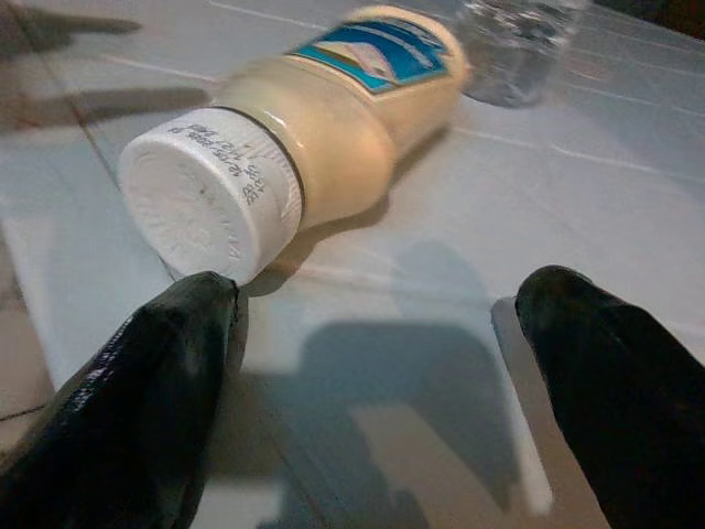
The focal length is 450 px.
Compared to point (463, 436), how much farther from the lens is point (487, 133)? Report lengths in centimeters. A rough figure will do.
12 cm

Work out how far point (150, 347) is from the camera's viewpoint. Report lengths in centimeters. A rough figure will do.
7 cm

From the camera's point of view, is point (283, 111) or point (496, 44) farther away?
point (496, 44)

How far from point (518, 112) is point (463, 436)? Report lengths in centimeters. A rough figure will do.
20 cm

Can you estimate how far point (283, 111) is from point (540, 468)? Report lengths in centimeters. A rough figure will do.
10 cm

